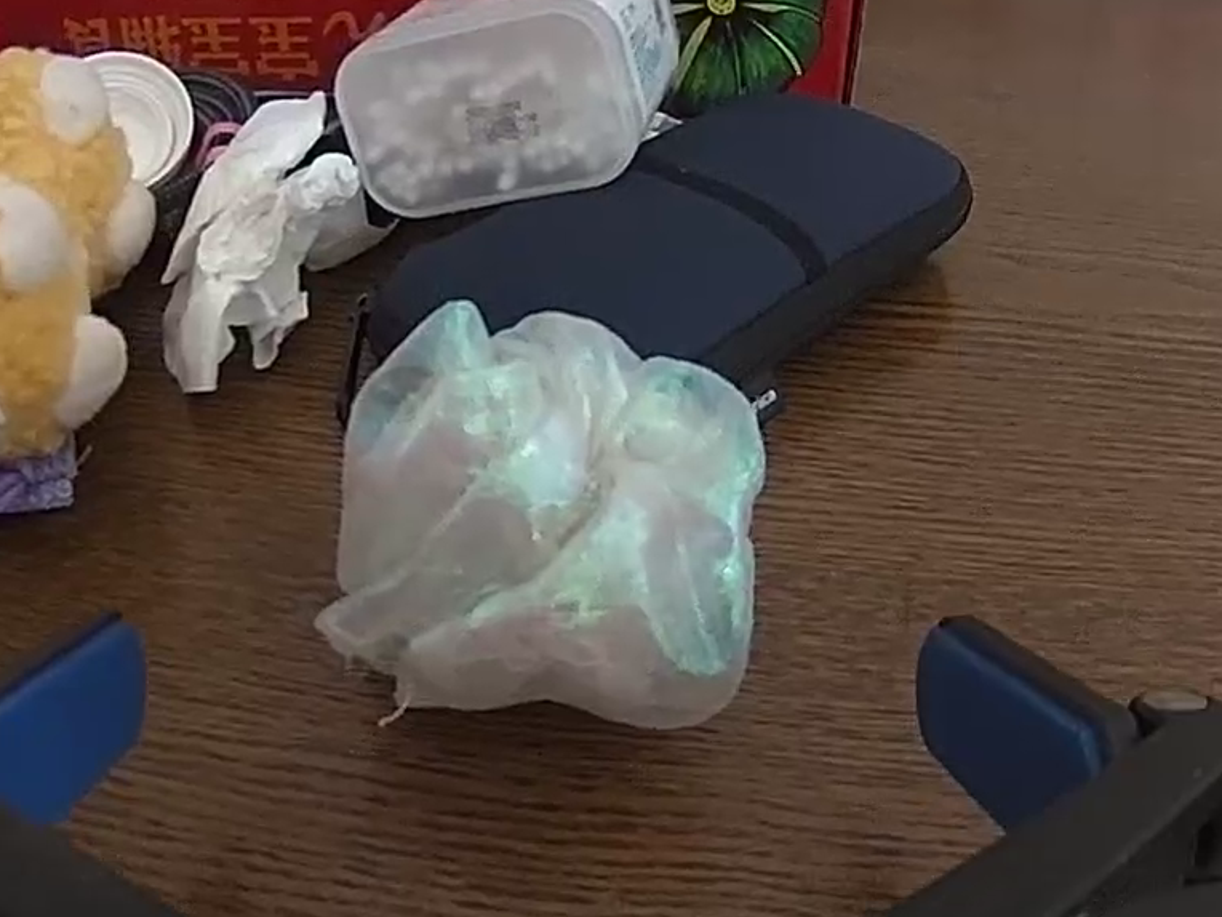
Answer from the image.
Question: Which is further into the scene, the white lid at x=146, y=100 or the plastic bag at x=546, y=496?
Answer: The white lid, by depth.

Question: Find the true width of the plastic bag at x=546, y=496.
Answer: roughly 56 millimeters

